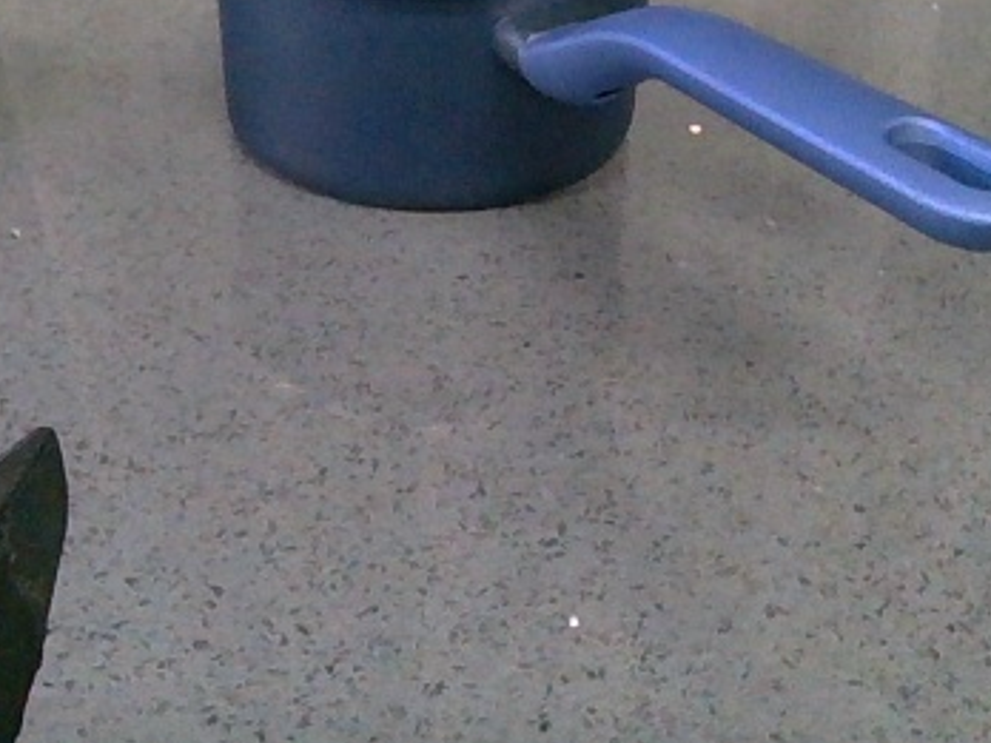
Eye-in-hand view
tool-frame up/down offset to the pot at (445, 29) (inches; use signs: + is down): 2.4
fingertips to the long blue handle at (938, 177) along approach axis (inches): 4.8
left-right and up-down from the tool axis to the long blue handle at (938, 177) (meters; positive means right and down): (0.095, 0.037)
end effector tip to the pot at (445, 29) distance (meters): 0.265
